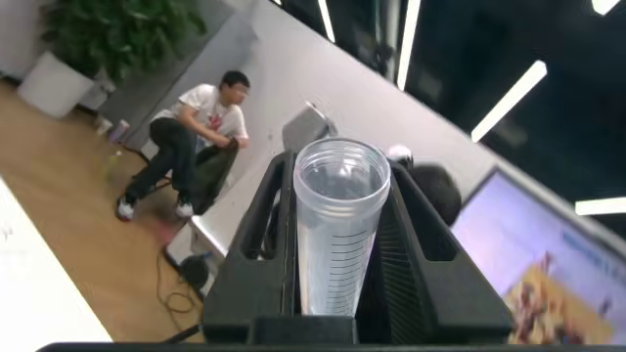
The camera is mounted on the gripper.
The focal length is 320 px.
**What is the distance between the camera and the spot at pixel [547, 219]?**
236.1 cm

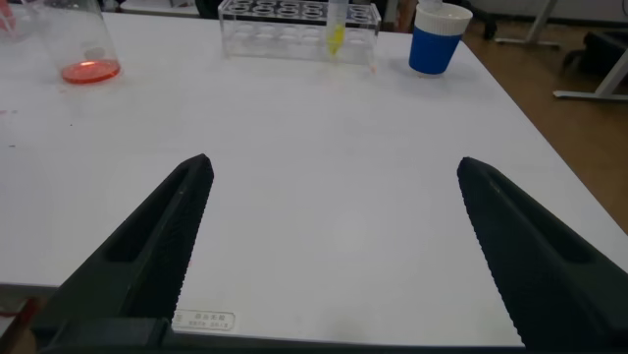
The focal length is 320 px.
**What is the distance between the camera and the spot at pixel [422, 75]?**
50.0 cm

